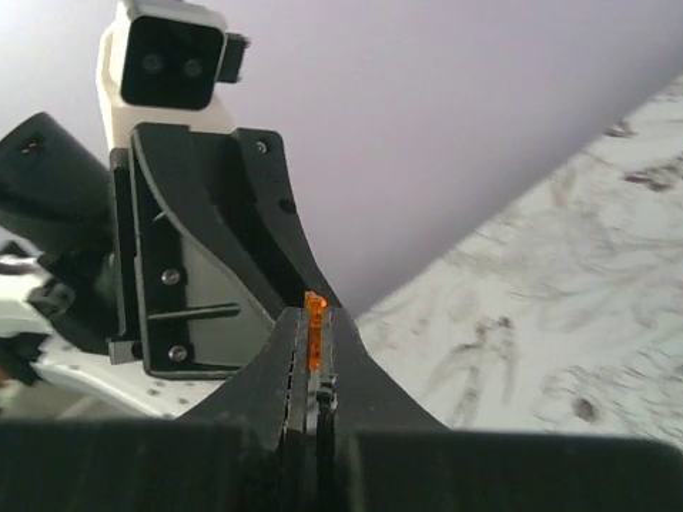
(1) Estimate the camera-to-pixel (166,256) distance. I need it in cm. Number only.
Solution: 20.5
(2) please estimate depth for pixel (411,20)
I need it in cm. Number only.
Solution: 64.2
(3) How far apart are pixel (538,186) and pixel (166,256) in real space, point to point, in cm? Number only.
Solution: 60.9
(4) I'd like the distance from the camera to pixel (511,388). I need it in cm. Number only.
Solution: 51.5
